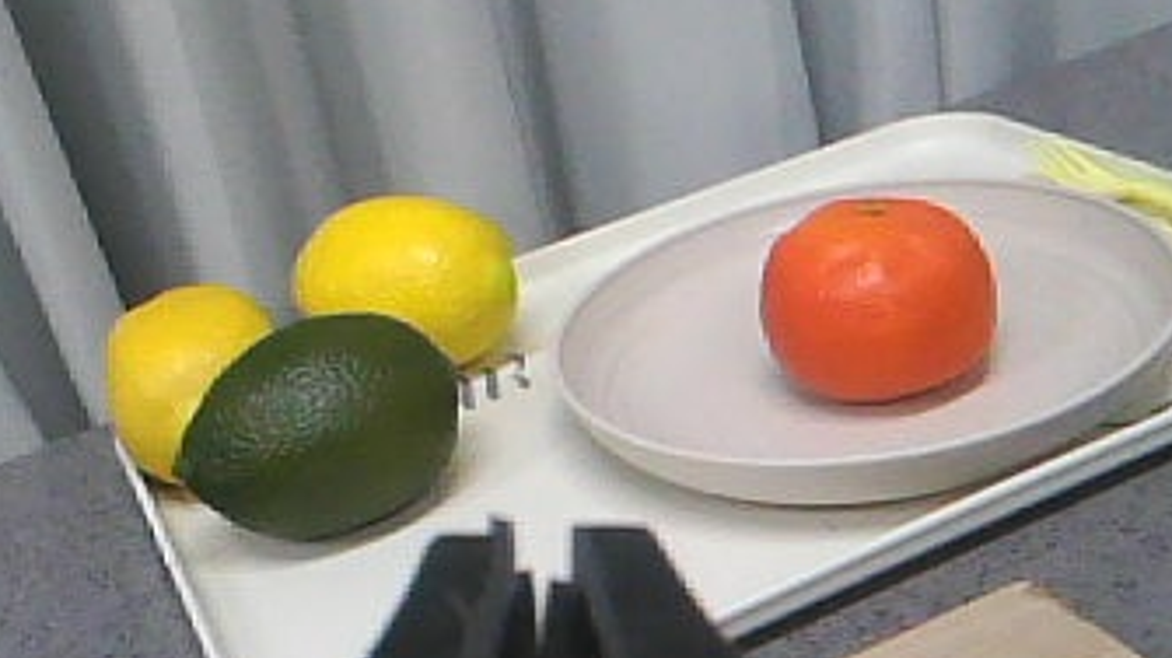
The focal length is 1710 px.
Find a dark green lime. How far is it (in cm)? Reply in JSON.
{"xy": [320, 432], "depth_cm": 49.5}
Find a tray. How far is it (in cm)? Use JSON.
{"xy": [292, 617], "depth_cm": 49.2}
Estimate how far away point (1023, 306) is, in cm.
57.5
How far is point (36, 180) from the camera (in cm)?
62.6
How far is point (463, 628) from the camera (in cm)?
10.6
